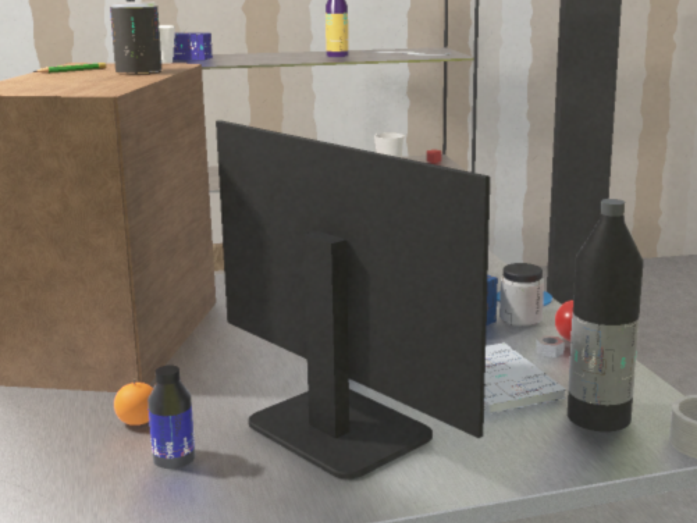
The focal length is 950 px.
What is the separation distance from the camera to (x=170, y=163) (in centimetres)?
151.2

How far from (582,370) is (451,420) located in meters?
0.25

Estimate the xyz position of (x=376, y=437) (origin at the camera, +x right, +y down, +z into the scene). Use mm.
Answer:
(37, 233, 1268)

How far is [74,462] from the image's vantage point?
1.24 metres

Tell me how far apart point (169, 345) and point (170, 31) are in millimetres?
1076

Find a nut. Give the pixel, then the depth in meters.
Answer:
(550, 347), 1.519 meters

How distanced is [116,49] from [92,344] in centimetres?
46.6

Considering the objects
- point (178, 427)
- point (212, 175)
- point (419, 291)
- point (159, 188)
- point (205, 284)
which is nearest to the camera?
point (419, 291)

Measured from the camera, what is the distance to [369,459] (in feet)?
3.98

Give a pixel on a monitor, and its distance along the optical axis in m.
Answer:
(356, 290), 1.207 m

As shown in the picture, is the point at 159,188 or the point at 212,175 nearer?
the point at 159,188

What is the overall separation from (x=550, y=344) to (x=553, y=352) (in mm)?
14

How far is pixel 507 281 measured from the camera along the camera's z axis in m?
1.64

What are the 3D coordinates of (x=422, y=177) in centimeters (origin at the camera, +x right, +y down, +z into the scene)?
(8.4, -9.5, 107.4)

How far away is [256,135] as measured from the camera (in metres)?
1.29

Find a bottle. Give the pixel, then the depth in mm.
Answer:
[605, 324], 1241 mm

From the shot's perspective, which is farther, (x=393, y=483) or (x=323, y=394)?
(x=323, y=394)

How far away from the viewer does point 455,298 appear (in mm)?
1078

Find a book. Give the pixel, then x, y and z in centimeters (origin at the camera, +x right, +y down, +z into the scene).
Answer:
[515,381], at (24.7, 17.8, 140.7)

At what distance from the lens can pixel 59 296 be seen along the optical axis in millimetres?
1400

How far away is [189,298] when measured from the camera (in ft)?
5.36
